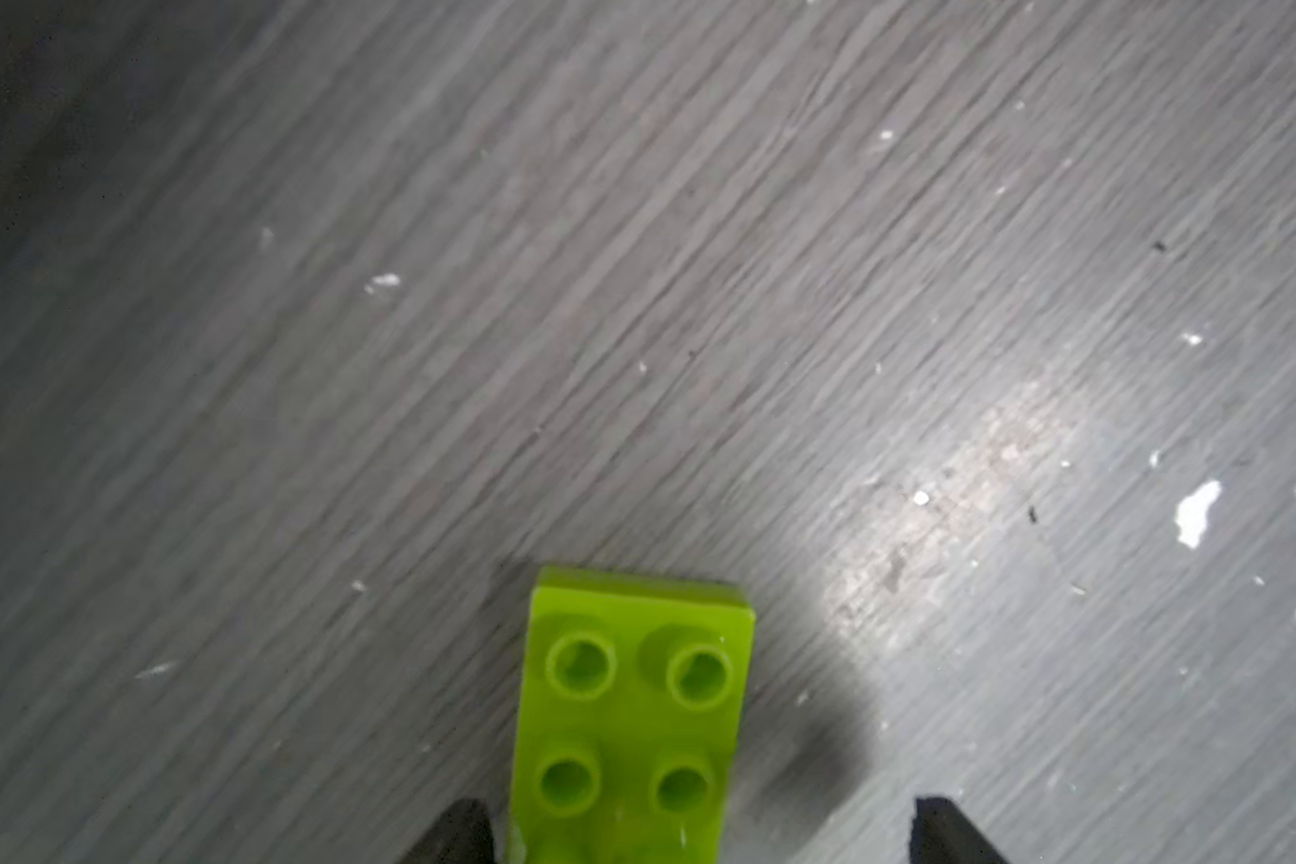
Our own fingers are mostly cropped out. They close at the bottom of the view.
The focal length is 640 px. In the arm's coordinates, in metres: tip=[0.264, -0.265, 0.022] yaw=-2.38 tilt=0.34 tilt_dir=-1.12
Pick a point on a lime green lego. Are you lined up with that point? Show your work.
Lime green lego: at (619, 802)
Spot straight below the gripper: (687, 847)
Gap right in the picture ≈ -0.009 m
Gap up in the picture ≈ 0.008 m
Picture right, in the arm's axes = (cos(yaw), sin(yaw)) = (cos(-2.38), sin(-2.38)) = (-0.724, -0.690)
Picture up, in the arm's axes = (-sin(yaw), cos(yaw)) = (0.690, -0.724)
Move = gap right * picture right + gap up * picture up = -0.009 * (-0.724, -0.690) + 0.008 * (0.690, -0.724) = (0.012, 0.000) m
New position = tip + move = (0.264, -0.265) + (0.012, 0.000) = (0.276, -0.265) m
Length of the move = sqrt(0.012^2 + 0.000^2) = 0.012 m
Lined up (within 0.02 m)? 0.012 < 0.02, so yes
